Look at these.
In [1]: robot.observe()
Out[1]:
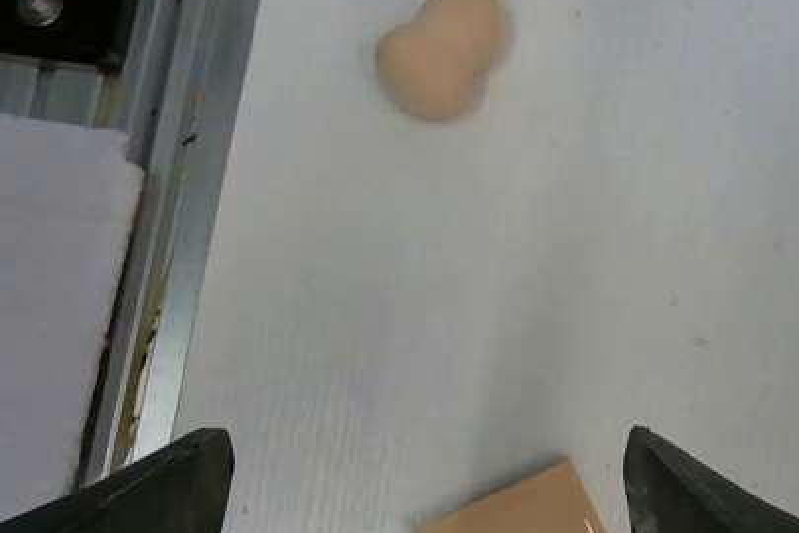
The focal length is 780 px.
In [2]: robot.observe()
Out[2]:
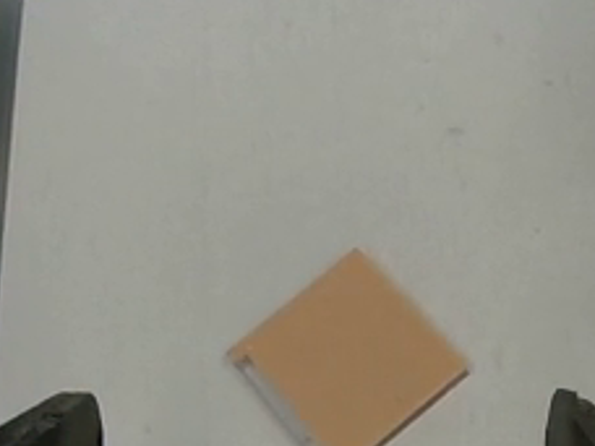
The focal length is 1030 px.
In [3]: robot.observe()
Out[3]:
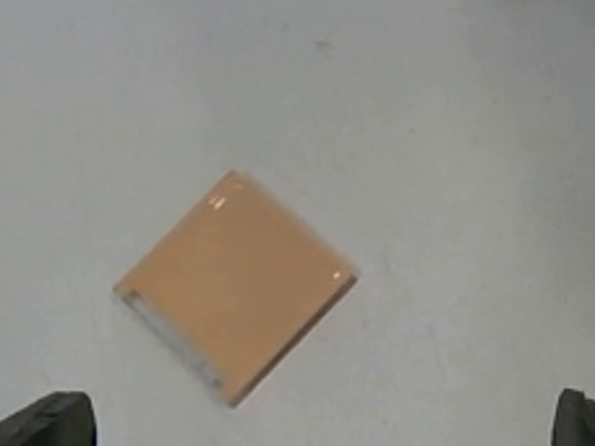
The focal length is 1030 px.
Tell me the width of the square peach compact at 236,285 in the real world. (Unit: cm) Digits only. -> 6.8
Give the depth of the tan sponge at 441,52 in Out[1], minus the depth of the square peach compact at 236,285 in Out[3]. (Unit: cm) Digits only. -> -10.1
